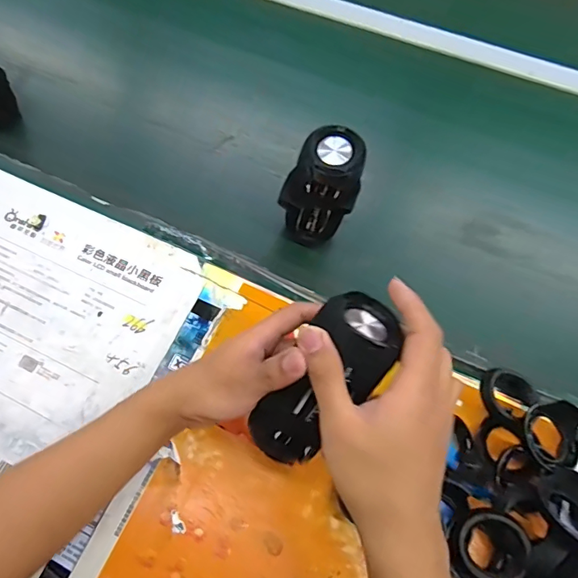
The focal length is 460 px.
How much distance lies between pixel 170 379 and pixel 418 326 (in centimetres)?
19.7

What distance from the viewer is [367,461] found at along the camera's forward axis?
11.84 inches

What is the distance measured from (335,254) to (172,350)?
65.1 centimetres

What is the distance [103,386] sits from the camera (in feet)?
1.488

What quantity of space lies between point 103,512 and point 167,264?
0.275m

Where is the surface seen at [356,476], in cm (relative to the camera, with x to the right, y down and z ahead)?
(4.1, 12.1, 30.1)

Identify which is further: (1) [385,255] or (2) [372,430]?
(1) [385,255]

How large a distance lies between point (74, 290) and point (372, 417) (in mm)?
365

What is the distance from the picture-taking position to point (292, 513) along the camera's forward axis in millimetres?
431

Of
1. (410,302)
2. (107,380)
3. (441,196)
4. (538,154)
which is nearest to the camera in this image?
(410,302)

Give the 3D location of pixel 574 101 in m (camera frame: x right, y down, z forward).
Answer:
(0.450, -0.300, 0.846)

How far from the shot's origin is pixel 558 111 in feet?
2.827

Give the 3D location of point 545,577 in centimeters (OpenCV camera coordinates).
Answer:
(20.5, 23.7, 40.7)

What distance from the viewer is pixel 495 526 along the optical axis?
0.458 meters

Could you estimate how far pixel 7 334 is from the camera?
1.518 ft

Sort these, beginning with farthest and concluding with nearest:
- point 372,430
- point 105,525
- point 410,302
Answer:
point 105,525, point 410,302, point 372,430

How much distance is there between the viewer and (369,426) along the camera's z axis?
1.005 ft

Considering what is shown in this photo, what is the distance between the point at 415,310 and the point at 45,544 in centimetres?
34.1

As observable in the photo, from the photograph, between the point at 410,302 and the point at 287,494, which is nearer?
the point at 410,302

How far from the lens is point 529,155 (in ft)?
2.987

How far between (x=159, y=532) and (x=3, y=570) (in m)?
0.133

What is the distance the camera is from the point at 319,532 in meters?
0.429

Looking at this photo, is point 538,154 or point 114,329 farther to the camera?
point 538,154
